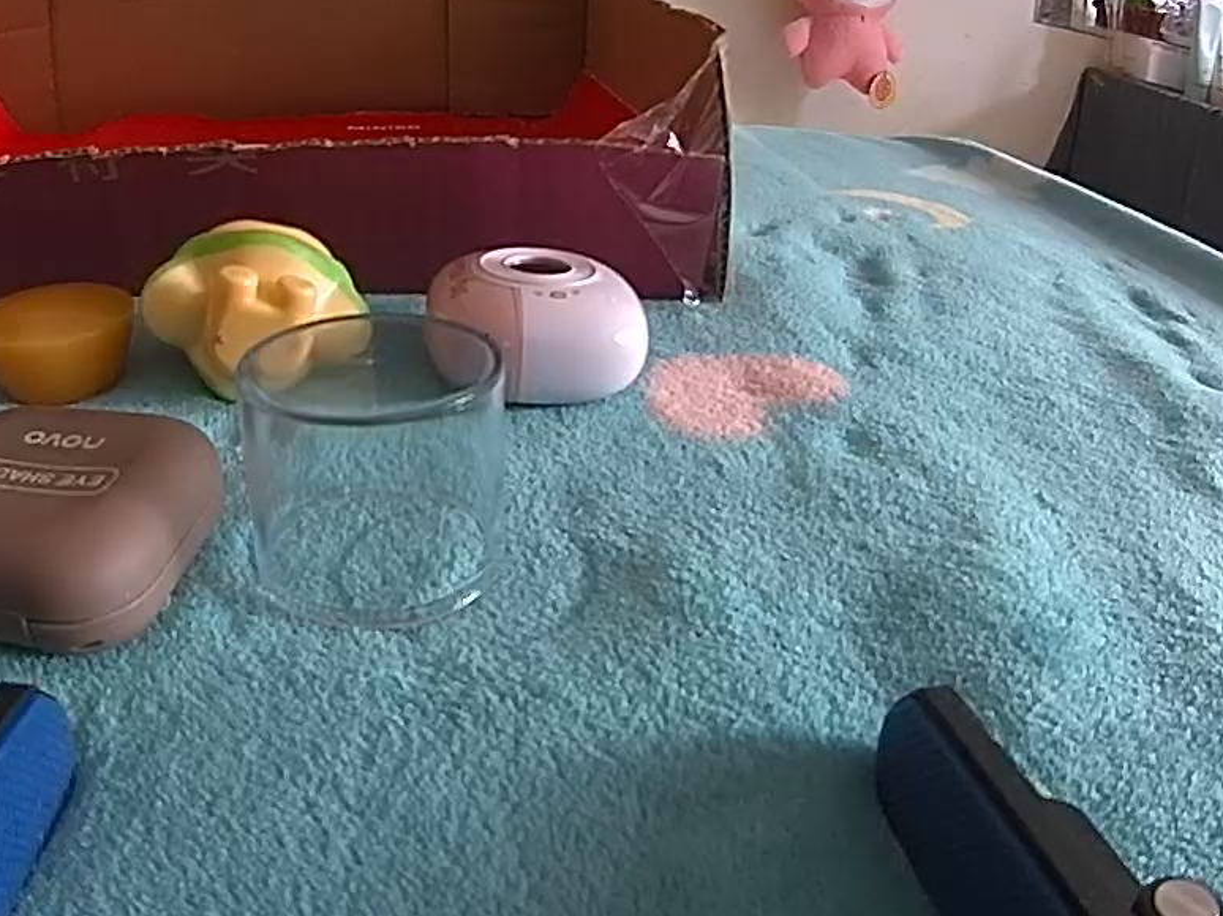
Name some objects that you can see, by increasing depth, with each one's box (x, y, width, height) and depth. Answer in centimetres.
1. clear glass cup: [235, 314, 271, 315]; 12.4 cm
2. yellow squishy toy: [141, 220, 226, 180]; 17.8 cm
3. pink round device: [427, 246, 221, 158]; 18.6 cm

